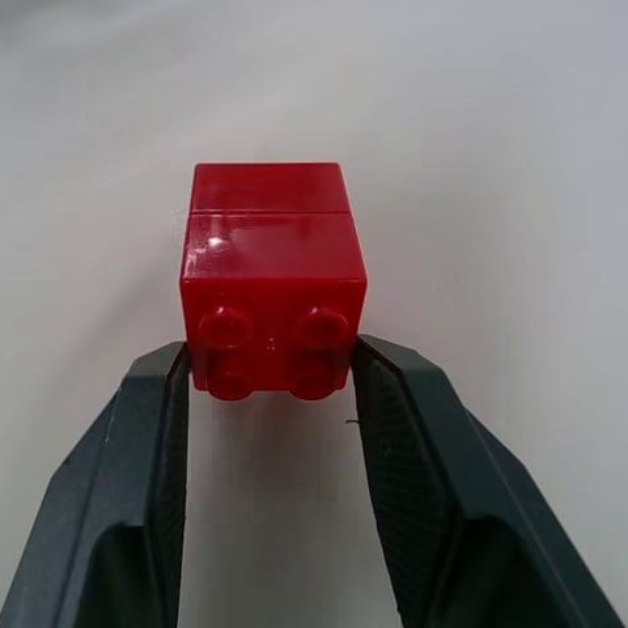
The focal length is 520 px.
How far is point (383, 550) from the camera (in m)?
0.077
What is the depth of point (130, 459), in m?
0.064
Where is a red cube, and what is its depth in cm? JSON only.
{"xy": [274, 278], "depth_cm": 8.8}
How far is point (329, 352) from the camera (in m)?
0.095
